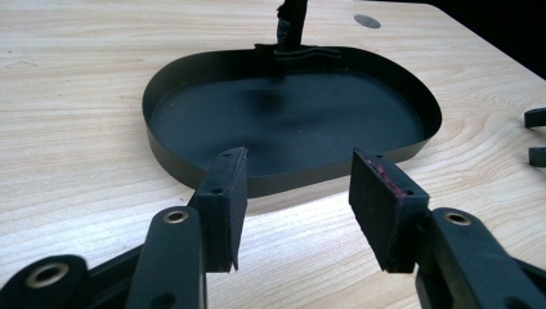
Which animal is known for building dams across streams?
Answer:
Beavers are known for building dams across streams.
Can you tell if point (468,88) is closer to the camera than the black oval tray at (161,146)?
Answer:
no
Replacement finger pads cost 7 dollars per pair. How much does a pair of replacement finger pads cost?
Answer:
A pair of replacement finger pads costs 7 dollars.
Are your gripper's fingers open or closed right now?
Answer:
They are open.
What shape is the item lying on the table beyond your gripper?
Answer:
An oval with rounded ends.
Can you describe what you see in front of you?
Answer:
I see a shallow, dark tray resting on a light wood-grain table, with a dark upright piece at its far side. The two black fingers of my gripper are in the foreground, and parts of other dark objects show at the right edge.
